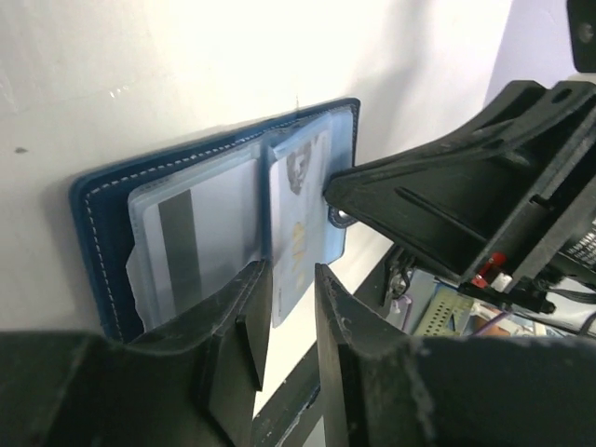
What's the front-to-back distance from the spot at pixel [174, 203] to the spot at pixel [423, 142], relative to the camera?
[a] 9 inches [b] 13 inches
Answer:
[a]
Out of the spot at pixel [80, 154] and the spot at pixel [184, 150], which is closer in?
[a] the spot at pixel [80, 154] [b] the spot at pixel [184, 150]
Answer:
[a]
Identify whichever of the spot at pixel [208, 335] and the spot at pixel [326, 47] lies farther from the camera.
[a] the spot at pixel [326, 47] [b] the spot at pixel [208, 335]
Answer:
[a]
